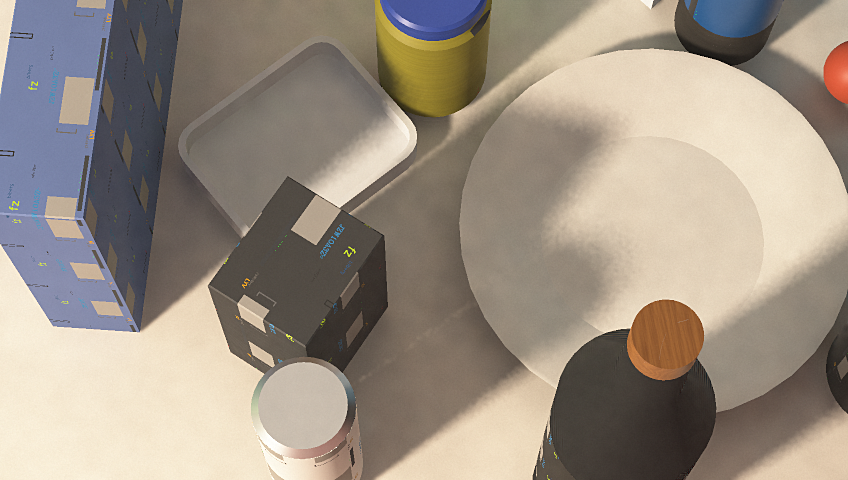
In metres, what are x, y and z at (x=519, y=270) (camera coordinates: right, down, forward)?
(0.056, 0.018, 1.058)

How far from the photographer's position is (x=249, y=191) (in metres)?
1.081

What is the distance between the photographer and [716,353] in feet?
3.418

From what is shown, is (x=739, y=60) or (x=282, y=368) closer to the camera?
(x=282, y=368)

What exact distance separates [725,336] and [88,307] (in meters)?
0.367

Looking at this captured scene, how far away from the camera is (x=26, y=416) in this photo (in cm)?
103.6

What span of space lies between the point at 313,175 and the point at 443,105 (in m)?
0.089

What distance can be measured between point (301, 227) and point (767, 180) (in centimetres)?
30.4

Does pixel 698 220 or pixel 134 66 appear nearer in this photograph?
pixel 134 66

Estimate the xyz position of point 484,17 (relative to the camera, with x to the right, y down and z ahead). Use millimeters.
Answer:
(34, -126, 1014)

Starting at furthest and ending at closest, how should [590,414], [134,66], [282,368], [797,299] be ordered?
[797,299] > [134,66] > [282,368] > [590,414]

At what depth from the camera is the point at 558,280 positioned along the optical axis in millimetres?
1062

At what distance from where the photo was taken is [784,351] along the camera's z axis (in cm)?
103.2

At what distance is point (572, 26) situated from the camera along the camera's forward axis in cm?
112.3

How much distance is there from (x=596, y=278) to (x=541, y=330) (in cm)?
5.0

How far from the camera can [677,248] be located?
1069 millimetres

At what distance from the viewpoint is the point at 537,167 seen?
42.55 inches

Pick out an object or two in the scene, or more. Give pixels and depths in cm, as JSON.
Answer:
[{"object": "plate", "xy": [657, 216], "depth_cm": 107.6}, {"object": "tray", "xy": [299, 135], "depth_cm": 109.4}]
